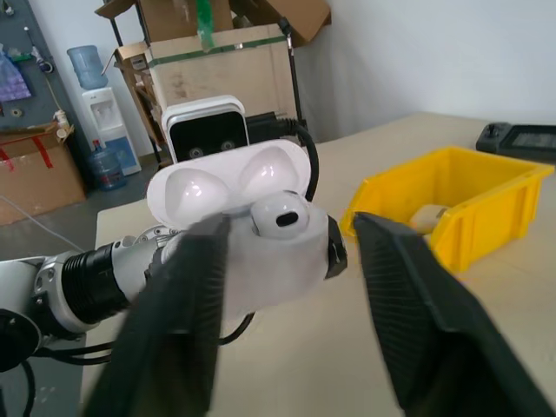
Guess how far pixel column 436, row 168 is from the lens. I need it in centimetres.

Approximately 41.3 cm.

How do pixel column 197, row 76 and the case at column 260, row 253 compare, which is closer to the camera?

The case at column 260, row 253.

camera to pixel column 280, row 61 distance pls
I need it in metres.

Approximately 1.018 m.

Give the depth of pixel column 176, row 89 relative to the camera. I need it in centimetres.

Approximately 95.8 cm.

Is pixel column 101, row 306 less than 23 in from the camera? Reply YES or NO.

YES.

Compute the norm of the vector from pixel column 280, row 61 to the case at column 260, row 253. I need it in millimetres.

Approximately 1018 mm.

